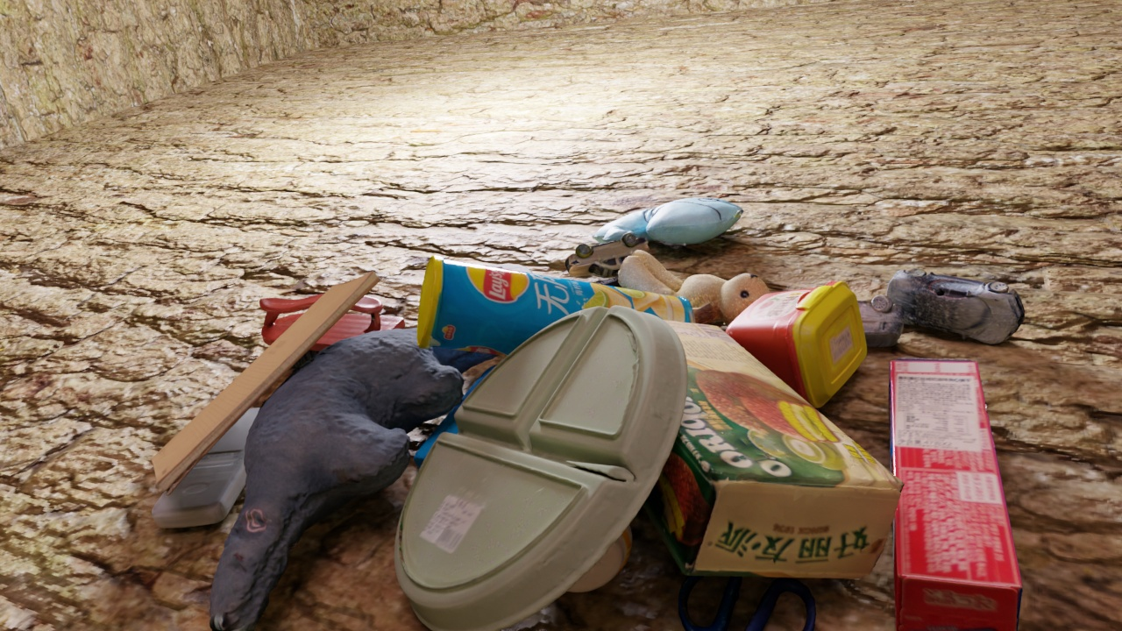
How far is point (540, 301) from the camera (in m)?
0.598
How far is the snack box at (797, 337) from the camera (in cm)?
62.1
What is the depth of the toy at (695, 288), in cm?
73.0
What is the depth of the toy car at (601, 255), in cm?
85.2
